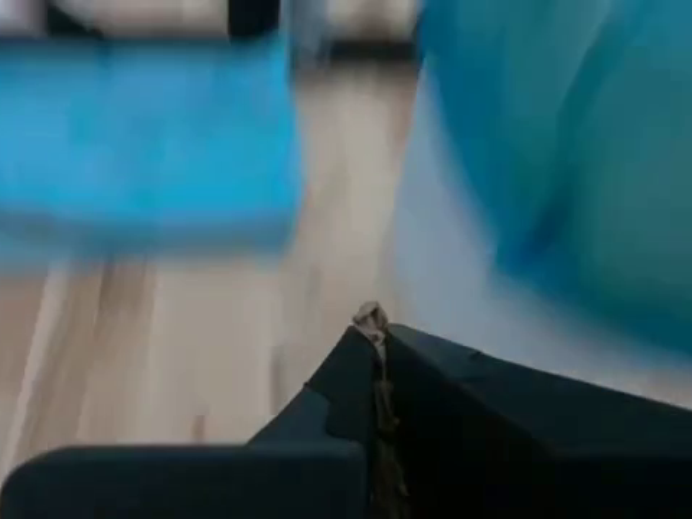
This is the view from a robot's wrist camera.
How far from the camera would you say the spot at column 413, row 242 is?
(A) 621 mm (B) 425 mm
B

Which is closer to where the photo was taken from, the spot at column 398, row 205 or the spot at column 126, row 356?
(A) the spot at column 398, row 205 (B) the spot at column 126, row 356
B

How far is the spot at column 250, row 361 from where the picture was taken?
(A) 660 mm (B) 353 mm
B

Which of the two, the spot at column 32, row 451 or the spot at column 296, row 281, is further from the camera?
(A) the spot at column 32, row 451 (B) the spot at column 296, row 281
B

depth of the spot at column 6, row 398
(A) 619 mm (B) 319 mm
B

